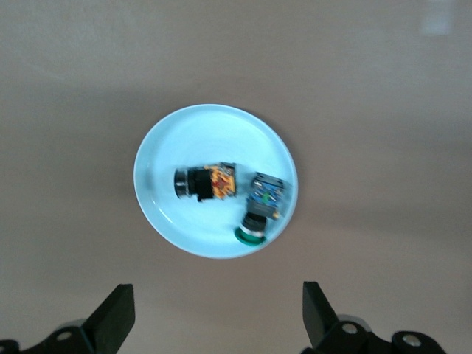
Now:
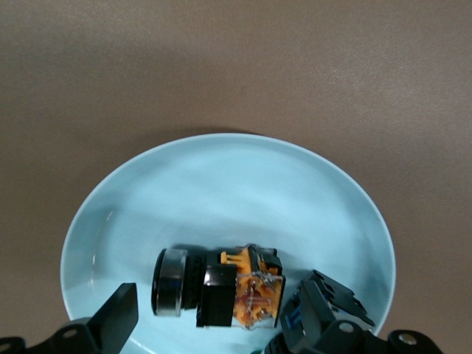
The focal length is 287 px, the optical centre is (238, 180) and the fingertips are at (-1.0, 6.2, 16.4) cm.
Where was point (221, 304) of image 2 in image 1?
[205, 186]
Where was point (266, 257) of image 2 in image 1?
[227, 164]
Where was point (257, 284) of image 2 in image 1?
[221, 175]
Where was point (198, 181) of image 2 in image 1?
[188, 133]
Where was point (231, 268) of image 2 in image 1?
[207, 169]
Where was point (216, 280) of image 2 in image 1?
[201, 176]
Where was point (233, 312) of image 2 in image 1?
[212, 190]
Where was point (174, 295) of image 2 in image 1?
[184, 187]
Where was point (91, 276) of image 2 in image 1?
[149, 192]
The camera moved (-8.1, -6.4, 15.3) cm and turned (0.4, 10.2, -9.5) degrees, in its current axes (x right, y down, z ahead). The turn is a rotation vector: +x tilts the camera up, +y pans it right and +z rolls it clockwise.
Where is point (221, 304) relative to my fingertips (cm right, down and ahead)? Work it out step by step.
In image 1: (205, 186)
Lens distortion: small
With the camera's turn undone = (205, 186) rotated by (-0.4, -10.2, 9.5) degrees = (151, 178)
Disparity in y = 178 - 304 = -126 px
Pixels from centre = 178 - 180 = -2 px
Depth = (focal length * move down - pixels from centre * move ahead) / disparity = (287 * (-6.4) - (-2) * 15.3) / (-126) = (-1836.8 - (-30.6)) / (-126) = -1806.2 / (-126) = 14.3 cm
Right of the camera = (x - centre x) * depth / focal length = (221 - 238) * 14.3 / 287 = -0.8 cm
Down from the camera = (y - centre y) * depth / focal length = (304 - 180) * 14.3 / 287 = 6.2 cm
Offset = (right, down, depth) - fingertips = (-0.8, 6.2, 14.3) - (-1.0, 6.2, 16.4) = (0.2, 0.0, -2.1) cm
If I closed now, would that point be between the fingertips? yes
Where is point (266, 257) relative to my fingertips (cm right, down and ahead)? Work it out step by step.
In image 1: (227, 164)
Lens distortion: small
With the camera's turn undone = (227, 164) rotated by (-0.4, -10.2, 9.5) degrees = (178, 160)
Disparity in y = 160 - 257 = -97 px
Pixels from centre = 160 - 180 = -20 px
Depth = (focal length * move down - pixels from centre * move ahead) / disparity = (287 * (-6.4) - (-20) * 15.3) / (-97) = (-1836.8 - (-306)) / (-97) = -1530.8 / (-97) = 15.8 cm
Right of the camera = (x - centre x) * depth / focal length = (266 - 238) * 15.8 / 287 = 1.5 cm
Down from the camera = (y - centre y) * depth / focal length = (257 - 180) * 15.8 / 287 = 4.2 cm
Offset = (right, down, depth) - fingertips = (1.5, 4.2, 15.8) - (-1.0, 6.2, 16.4) = (2.5, -2.0, -0.6) cm
If I closed now, would that point be between the fingertips? no
